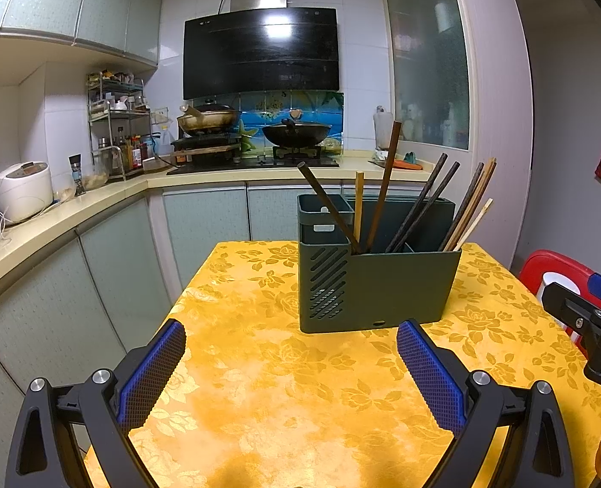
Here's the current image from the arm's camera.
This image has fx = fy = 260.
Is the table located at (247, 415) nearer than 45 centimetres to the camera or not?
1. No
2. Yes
2
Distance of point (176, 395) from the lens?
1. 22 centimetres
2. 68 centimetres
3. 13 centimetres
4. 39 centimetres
1
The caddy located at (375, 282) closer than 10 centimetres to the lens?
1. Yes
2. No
2
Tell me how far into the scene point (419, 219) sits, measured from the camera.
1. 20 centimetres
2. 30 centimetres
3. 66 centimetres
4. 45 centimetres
2
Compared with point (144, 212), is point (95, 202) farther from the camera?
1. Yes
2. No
2
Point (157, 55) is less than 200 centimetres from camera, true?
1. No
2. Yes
2
